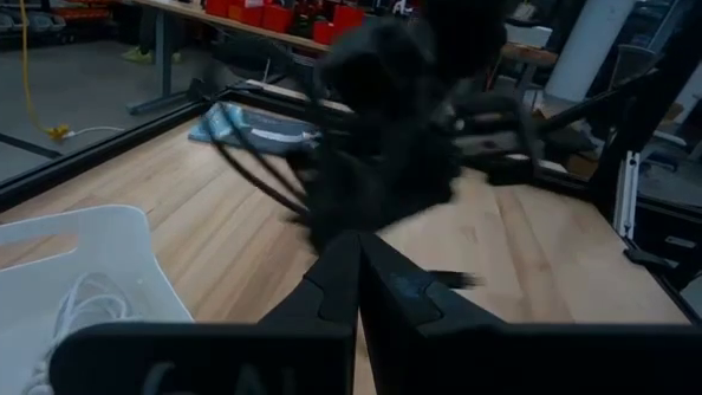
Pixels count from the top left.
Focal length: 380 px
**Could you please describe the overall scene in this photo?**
A wooden work surface with a black frame around it sits in a workshop-like room, with a dark, blurry robotic mechanism over the middle. A white container holding white cord is at the left, and a bluish flat item lies towards the back of the surface. Dark gripper fingers fill the bottom of the view, and other tables and equipment are visible in the background.

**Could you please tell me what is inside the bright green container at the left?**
The container is white, and it holds white cord.

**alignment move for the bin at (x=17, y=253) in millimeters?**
277 mm left, 110 mm down

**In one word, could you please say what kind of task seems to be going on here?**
Manipulation

